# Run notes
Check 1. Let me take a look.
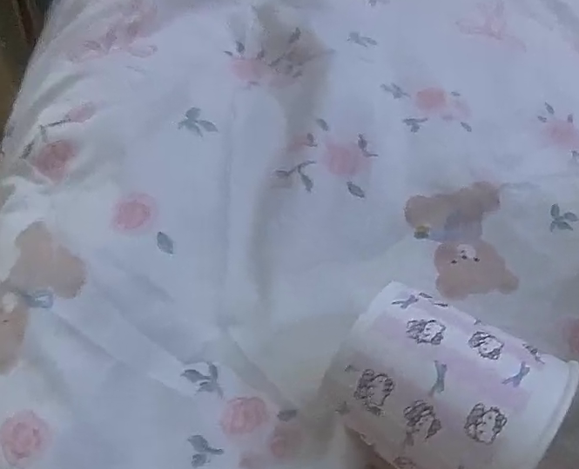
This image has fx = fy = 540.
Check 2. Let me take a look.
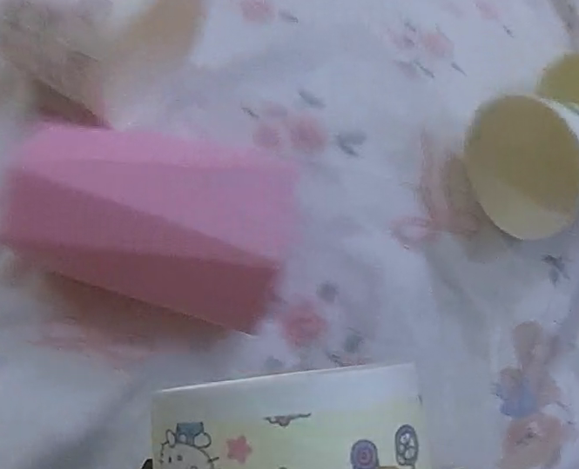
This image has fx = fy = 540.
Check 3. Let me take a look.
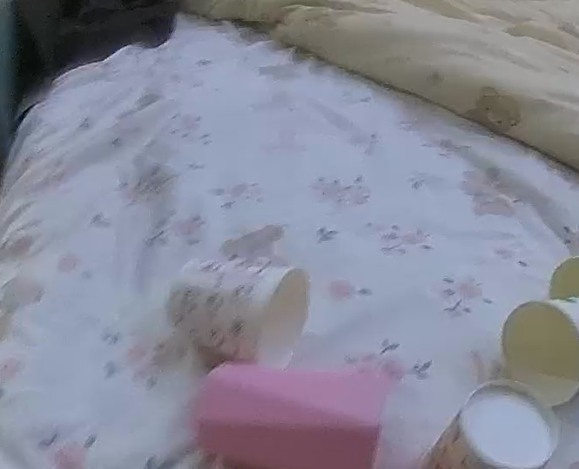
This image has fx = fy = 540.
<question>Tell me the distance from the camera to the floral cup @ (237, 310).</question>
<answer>11.9 in.</answer>
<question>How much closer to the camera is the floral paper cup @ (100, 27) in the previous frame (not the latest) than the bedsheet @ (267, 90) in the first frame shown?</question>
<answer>4.2 in.</answer>
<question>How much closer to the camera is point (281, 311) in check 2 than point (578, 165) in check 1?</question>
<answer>2.2 in.</answer>
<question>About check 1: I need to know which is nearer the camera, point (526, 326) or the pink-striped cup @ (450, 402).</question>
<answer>The pink-striped cup @ (450, 402).</answer>
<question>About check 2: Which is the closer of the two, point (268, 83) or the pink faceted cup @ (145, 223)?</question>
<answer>The pink faceted cup @ (145, 223).</answer>
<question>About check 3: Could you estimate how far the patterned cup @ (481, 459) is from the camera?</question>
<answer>8.6 in.</answer>
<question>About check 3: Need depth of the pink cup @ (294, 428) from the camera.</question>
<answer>9.8 in.</answer>
